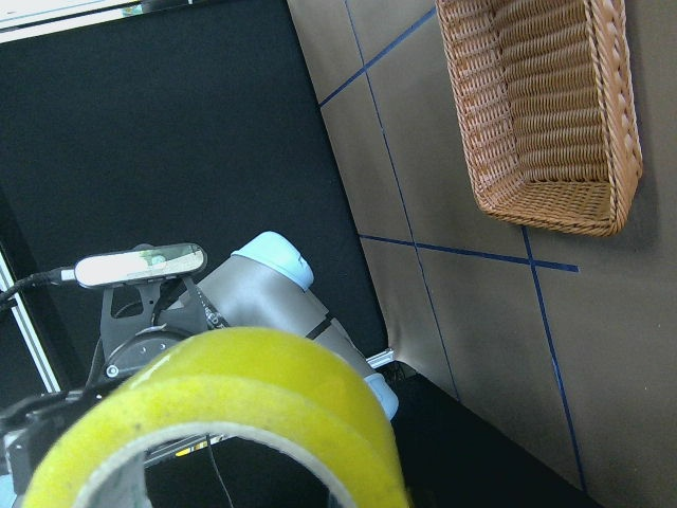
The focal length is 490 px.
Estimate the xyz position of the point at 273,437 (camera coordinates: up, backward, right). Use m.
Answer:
(-0.039, -0.102, -0.014)

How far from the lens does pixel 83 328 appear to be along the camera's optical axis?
1316 mm

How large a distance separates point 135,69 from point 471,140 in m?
1.031

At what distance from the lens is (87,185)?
130.5 centimetres

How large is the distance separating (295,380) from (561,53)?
1.800ft

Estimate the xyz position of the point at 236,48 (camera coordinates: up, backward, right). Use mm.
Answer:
(572, -1369, -289)

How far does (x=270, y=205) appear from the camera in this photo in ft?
4.723

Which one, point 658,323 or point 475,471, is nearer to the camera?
point 658,323

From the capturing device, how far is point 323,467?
0.338 feet

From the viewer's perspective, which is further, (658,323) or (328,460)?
(658,323)

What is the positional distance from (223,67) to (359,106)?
1.529 feet

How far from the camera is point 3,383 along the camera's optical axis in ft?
4.081

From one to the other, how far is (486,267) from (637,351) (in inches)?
11.69

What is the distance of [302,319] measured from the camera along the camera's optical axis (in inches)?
18.22

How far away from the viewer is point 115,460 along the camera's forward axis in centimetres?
10.4

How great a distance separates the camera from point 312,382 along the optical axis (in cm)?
11.3

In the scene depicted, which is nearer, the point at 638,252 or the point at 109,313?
the point at 109,313

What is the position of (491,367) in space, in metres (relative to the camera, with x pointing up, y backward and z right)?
(-0.225, -0.953, 0.295)

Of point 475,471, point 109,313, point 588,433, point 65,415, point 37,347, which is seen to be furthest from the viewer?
point 37,347

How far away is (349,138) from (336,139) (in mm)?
113

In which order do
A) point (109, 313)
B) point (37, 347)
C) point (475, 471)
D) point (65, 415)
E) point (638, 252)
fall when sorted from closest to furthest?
point (65, 415)
point (109, 313)
point (638, 252)
point (475, 471)
point (37, 347)

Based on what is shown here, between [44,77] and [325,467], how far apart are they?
1455mm

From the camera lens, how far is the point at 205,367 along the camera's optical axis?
0.355 ft
